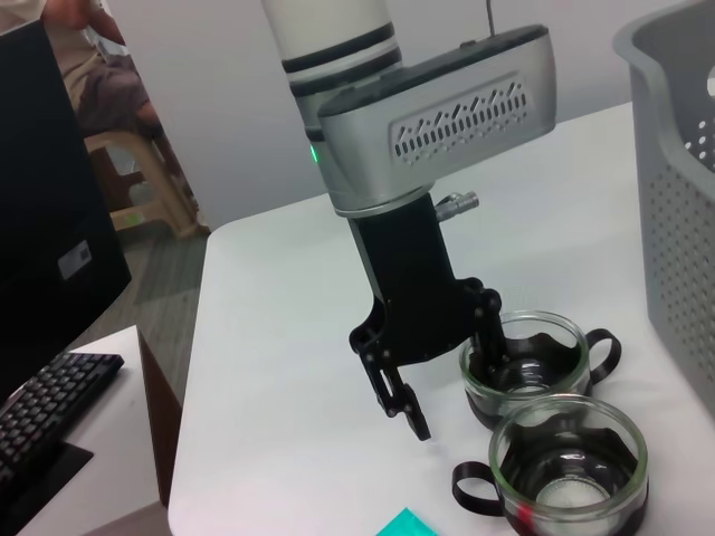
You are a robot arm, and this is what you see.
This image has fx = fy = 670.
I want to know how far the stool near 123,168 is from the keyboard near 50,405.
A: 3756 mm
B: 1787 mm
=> B
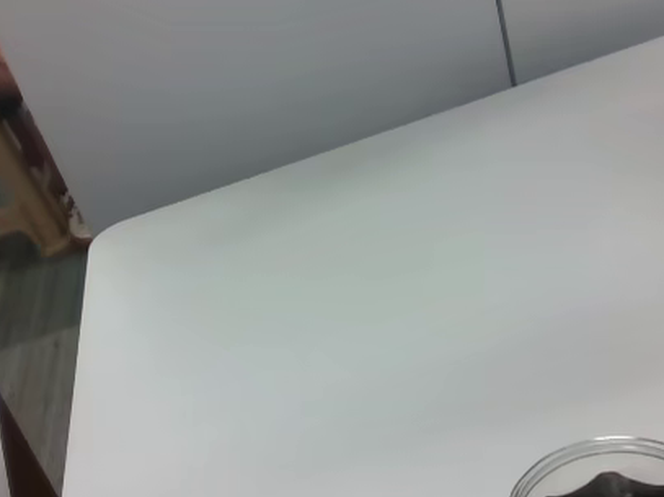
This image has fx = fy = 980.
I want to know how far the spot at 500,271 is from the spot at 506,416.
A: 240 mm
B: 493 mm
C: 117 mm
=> C
